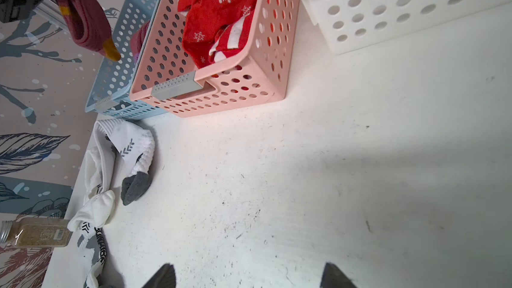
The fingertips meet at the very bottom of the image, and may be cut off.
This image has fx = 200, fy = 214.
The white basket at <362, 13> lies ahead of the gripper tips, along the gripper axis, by 13cm.
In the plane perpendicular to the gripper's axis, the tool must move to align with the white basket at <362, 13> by 9cm right and 11cm up.
